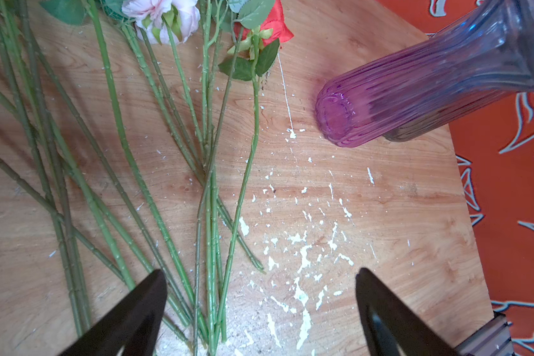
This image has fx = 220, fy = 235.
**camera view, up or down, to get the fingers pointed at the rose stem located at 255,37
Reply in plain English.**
That's a move up.

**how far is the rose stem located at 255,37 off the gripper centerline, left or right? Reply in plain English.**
About 0.3 cm left.

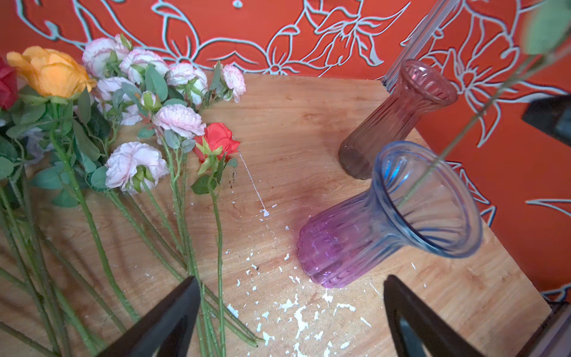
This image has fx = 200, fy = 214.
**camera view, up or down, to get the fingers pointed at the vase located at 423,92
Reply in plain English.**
That's a move up.

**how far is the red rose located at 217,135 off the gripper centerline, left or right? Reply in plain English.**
About 12.2 cm left.

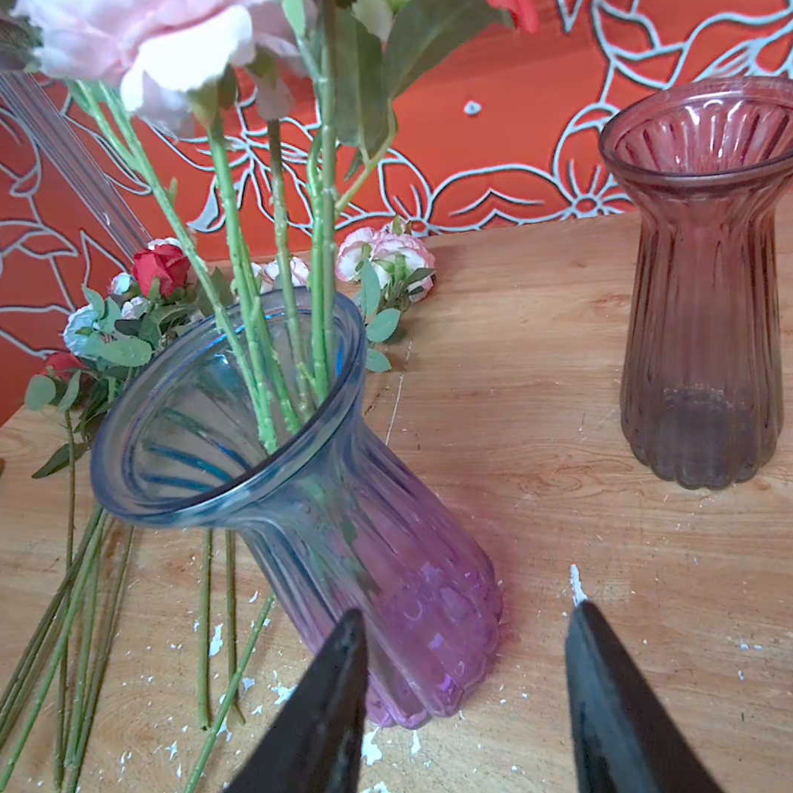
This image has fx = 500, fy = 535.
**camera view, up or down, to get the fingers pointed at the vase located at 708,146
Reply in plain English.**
That's a move up.

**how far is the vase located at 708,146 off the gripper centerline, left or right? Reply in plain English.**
About 12.4 cm right.

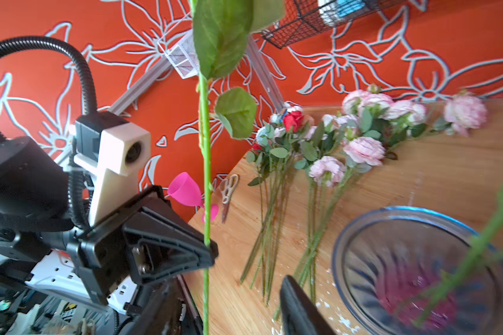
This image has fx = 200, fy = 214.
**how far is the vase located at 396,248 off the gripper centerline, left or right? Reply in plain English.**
About 15.1 cm right.

